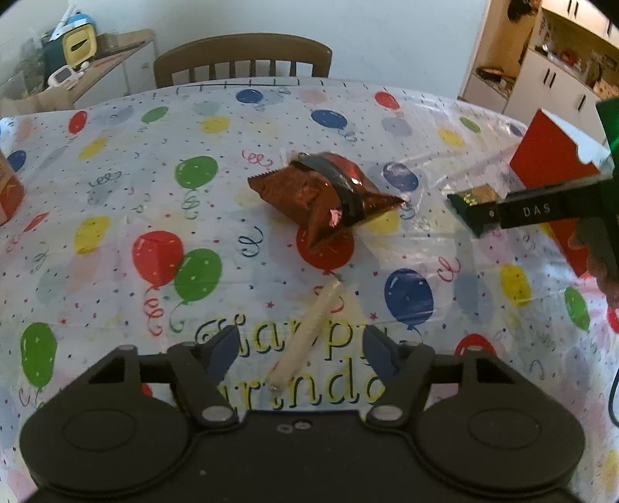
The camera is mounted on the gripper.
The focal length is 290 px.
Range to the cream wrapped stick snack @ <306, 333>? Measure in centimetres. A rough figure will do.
17

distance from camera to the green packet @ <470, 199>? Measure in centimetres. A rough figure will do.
25

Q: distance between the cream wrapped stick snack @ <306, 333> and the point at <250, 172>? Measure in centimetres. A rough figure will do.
16

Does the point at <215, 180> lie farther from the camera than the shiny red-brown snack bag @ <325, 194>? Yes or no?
yes

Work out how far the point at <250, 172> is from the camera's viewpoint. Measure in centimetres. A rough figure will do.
26

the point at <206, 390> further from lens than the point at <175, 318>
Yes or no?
no

